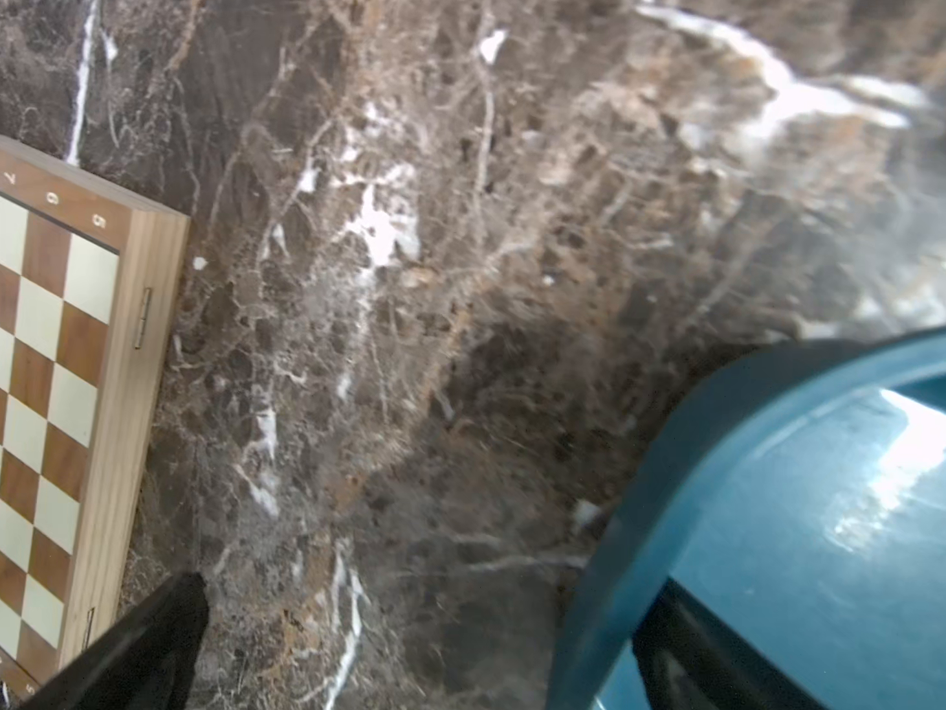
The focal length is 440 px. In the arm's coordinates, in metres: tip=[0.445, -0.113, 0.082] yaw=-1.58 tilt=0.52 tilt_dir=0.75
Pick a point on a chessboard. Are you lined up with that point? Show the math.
Chessboard: pixel (38, 343)
Spot straight below the gripper: (475, 475)
Gap right in the image ≈ -0.174 m
Gap up in the image ≈ 0.041 m
Image right, in the arm's axes = (cos(yaw), sin(yaw)) = (cos(-1.58), sin(-1.58)) = (-0.009, -1.000)
Image up, in the arm's axes = (-sin(yaw), cos(yaw)) = (1.000, -0.009)
Move = gap right × image right + gap up × image up = -0.174 × (-0.009, -1.000) + 0.041 × (1.000, -0.009) = (0.043, 0.174) m
Goal = tip + move = (0.445, -0.113) + (0.043, 0.174) = (0.488, 0.061) m
Length of the move = √(0.043² + 0.174²) = 0.179 m
Lined up (within 0.02 m)? 0.179 ≥ 0.02, so no
